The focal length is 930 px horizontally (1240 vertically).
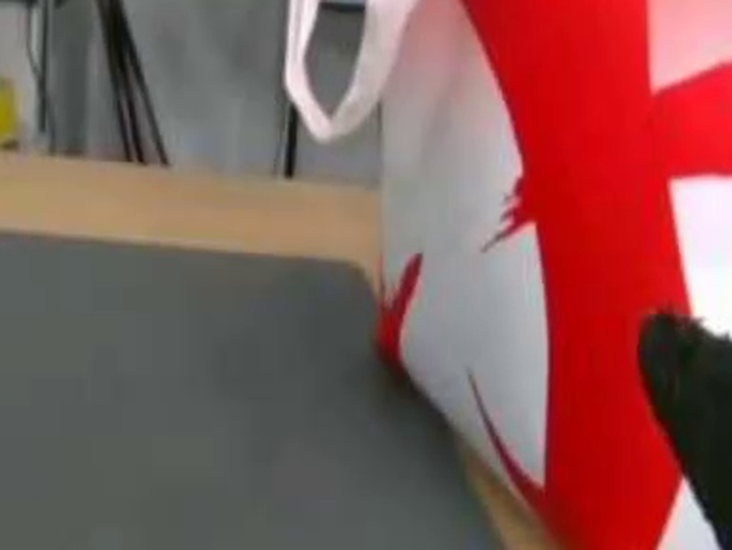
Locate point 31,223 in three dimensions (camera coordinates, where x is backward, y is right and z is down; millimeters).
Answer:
(-651, -246, -29)

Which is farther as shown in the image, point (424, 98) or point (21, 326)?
point (21, 326)

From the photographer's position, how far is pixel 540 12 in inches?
12.63

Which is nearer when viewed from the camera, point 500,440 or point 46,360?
point 500,440

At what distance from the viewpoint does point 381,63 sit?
0.33 metres

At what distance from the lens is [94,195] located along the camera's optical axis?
0.74m

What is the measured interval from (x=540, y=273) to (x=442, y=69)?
0.07 meters

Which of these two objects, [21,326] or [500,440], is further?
[21,326]

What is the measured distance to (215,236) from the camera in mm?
693

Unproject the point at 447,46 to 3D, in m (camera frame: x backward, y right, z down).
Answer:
(-0.357, 0.028, -0.063)

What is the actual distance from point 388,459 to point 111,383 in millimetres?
139

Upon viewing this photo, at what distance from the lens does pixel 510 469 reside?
37.5cm

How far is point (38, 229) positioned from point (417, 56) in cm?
36.3

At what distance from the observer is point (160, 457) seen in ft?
1.30

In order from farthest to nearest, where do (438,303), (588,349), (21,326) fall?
(21,326) > (438,303) > (588,349)

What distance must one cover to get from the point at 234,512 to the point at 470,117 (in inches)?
5.79

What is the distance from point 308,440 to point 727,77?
0.707 ft

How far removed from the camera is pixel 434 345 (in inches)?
16.24

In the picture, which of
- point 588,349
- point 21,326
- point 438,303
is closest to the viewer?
point 588,349

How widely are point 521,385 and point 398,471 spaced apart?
87 millimetres

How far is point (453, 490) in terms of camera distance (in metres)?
0.42

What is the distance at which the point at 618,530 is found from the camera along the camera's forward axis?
32.4cm

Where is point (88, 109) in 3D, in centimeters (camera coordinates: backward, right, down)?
(-272.9, -84.5, -37.9)
